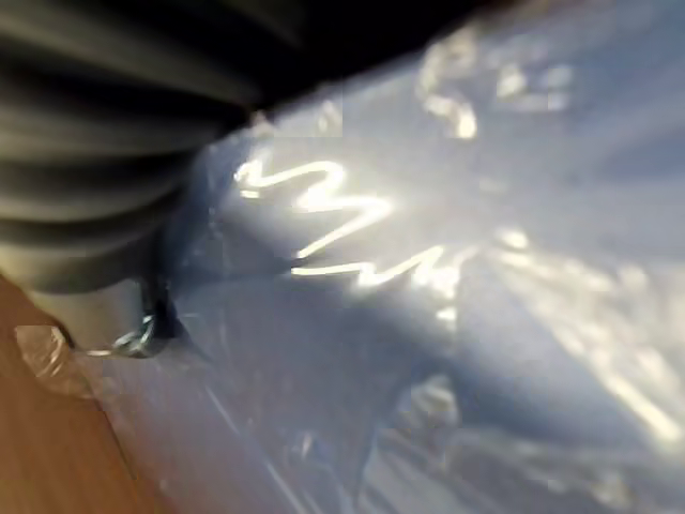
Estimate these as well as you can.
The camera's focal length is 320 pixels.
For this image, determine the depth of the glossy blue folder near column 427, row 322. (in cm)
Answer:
7.8cm
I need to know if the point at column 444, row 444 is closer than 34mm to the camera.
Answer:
No
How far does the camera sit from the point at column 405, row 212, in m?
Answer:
0.081m
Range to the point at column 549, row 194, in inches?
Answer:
2.6in
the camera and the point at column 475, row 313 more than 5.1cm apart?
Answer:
Yes
